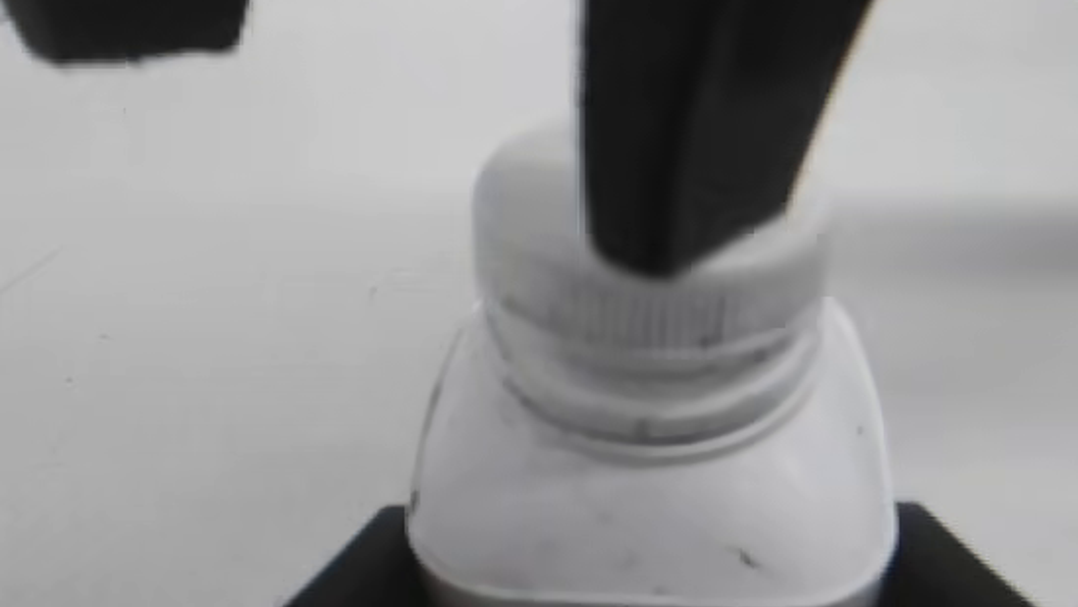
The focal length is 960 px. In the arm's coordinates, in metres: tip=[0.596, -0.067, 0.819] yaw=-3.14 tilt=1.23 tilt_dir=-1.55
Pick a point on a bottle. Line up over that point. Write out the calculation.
Bottle: at (652, 513)
Spot straight below the gripper: (646, 550)
Offset right in the picture: about 0.001 m
Offset up in the picture: about -0.011 m (as if seen from straight overhead; perspective puts the point's pixel above the landing spot)
Picture right, in the arm's axes = (cos(yaw), sin(yaw)) = (cos(-3.14), sin(-3.14)) = (-1.000, -0.002)
Picture up, in the arm's axes = (-sin(yaw), cos(yaw)) = (0.002, -1.000)
Move = offset right * picture right + offset up * picture up = 0.001 * (-1.000, -0.002) + (-0.011) * (0.002, -1.000) = (-0.001, 0.011) m
Target = tip + move = (0.596, -0.067) + (-0.001, 0.011) = (0.595, -0.056) m
Distance to move = sqrt((-0.001)^2 + 0.011^2) = 0.011 m
Already lined up (within 0.02 m)? 0.011 < 0.02, so yes
